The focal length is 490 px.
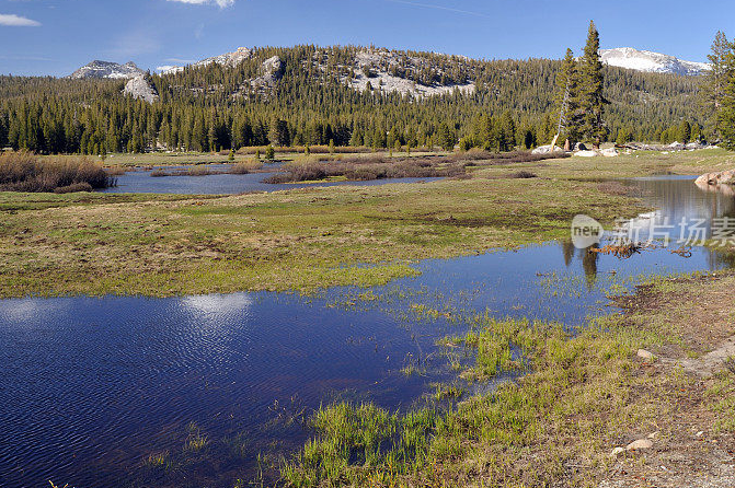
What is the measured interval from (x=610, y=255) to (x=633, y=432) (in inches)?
754

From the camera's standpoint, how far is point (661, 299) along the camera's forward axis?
702 inches

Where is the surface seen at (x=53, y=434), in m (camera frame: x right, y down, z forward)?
(-6.63, 4.03, 10.49)

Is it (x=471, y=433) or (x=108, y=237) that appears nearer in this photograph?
(x=471, y=433)

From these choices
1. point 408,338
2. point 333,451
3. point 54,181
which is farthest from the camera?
point 54,181

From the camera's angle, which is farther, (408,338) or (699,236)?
(699,236)

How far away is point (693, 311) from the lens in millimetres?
15911

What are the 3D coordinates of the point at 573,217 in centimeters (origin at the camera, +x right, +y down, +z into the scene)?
(1633, -214, 3811)

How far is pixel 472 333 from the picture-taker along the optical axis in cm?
1552

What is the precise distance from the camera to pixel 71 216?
38494mm

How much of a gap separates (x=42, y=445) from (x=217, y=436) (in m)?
3.49

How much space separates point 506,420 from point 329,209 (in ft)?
114

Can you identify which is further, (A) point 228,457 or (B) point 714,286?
(B) point 714,286

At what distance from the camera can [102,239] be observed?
1196 inches

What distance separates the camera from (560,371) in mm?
12392

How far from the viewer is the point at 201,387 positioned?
12.6m

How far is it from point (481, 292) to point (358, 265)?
7205mm

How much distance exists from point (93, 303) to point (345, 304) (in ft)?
33.0

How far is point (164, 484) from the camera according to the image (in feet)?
28.9

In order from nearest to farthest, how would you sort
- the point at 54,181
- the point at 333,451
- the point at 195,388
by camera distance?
the point at 333,451 → the point at 195,388 → the point at 54,181

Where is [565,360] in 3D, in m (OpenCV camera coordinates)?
(5.36, 3.14, 13.10)

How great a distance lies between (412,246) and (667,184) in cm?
4600

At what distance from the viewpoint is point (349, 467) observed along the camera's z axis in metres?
9.01
